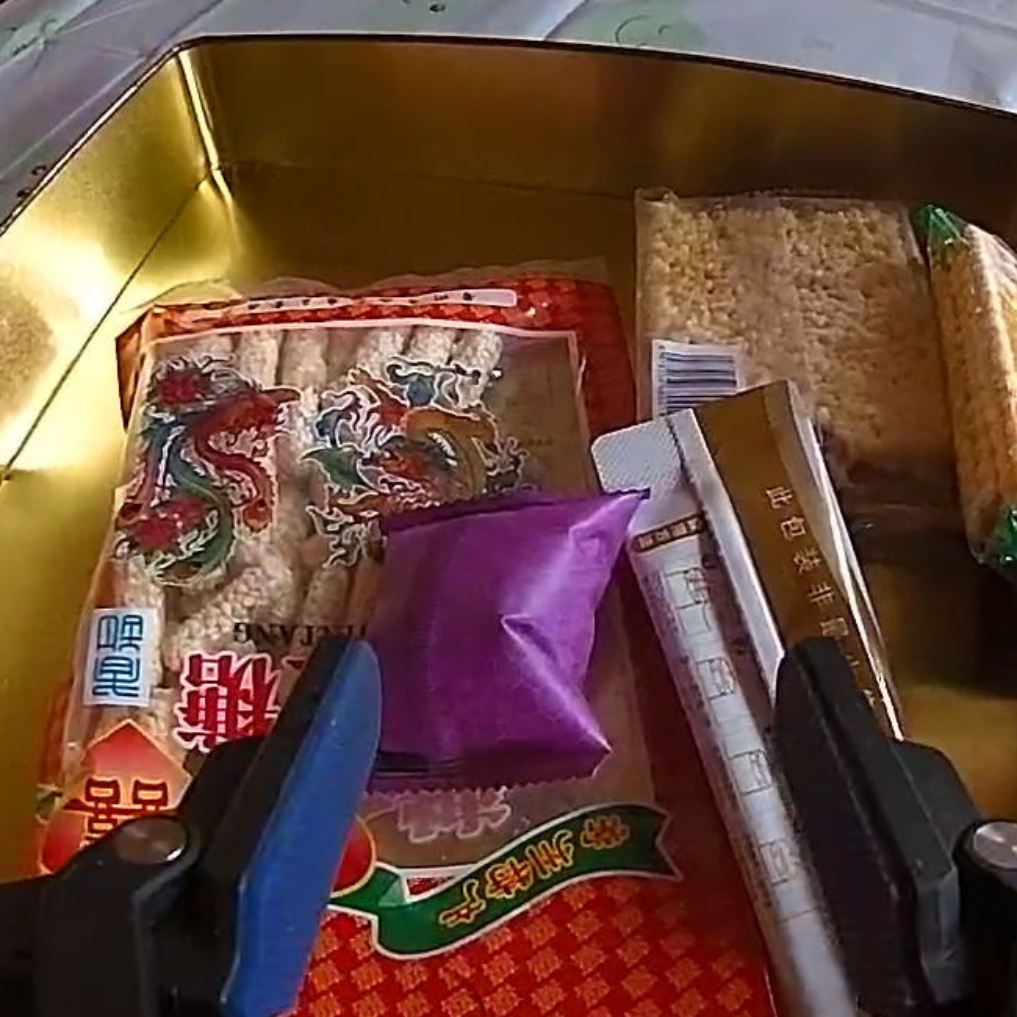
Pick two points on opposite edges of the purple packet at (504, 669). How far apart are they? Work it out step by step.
Physical span ~ 5.3 cm
Edge pixels: (501, 497), (507, 788)
Span in the image = sqrt((507 - 501)**2 + (788 - 497)**2) = 291 px
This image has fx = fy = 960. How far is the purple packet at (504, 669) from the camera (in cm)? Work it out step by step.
Distance = focal length * physical span / span in the image = 960 * 5.3 / 291 = 17.5 cm
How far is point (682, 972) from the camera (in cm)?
14.5
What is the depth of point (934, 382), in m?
0.205
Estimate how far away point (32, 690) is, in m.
0.189
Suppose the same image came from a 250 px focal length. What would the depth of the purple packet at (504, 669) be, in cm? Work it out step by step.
Distance = focal length * physical span / span in the image = 250 * 5.3 / 291 = 4.6 cm
